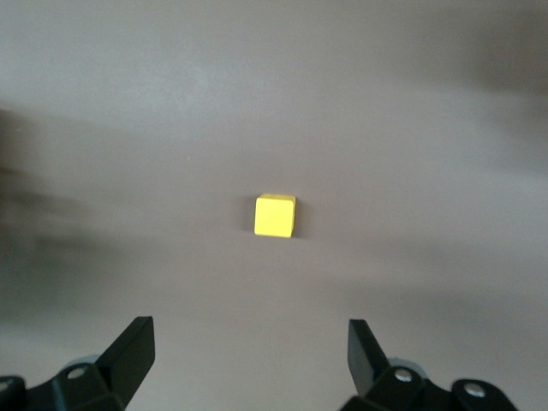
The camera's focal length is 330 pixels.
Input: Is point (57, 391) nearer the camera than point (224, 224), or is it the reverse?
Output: point (57, 391)
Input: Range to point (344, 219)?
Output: roughly 47.4 cm
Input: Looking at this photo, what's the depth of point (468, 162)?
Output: roughly 44.0 cm
